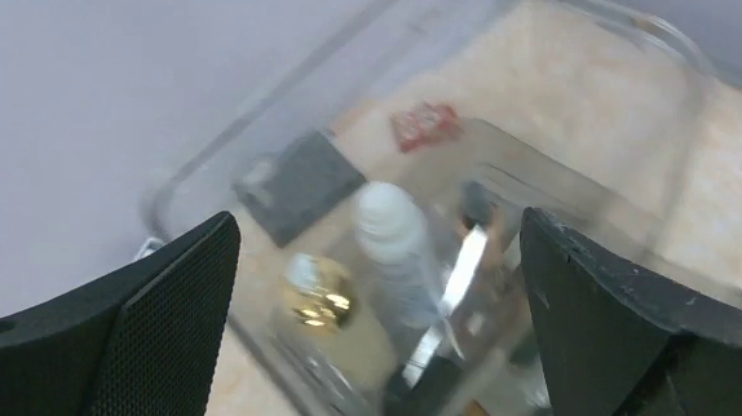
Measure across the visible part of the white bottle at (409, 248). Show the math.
True size ≈ 3.9 cm
Edge pixels: (375, 266), (430, 238)
Apparent size = sqrt((430 - 375)^2 + (266 - 238)^2) = 62 px
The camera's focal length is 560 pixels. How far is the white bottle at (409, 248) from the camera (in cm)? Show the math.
Depth = focal length * true size / apparent size = 560 * 3.9 / 62 = 35.2 cm
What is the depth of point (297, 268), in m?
0.314
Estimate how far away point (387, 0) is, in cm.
34.4
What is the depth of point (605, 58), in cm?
70.2
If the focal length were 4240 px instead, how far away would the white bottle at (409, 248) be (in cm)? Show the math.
Depth = focal length * true size / apparent size = 4240 * 3.9 / 62 = 266.7 cm
